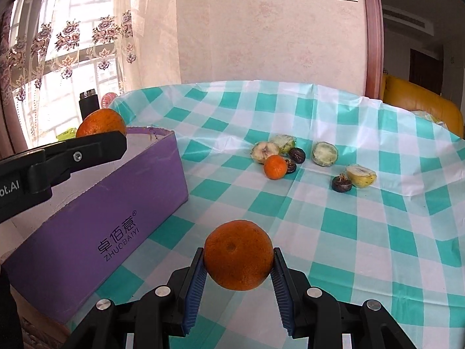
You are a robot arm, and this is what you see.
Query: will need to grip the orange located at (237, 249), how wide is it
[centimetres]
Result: 3.7 centimetres
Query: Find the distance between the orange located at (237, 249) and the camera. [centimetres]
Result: 10.1 centimetres
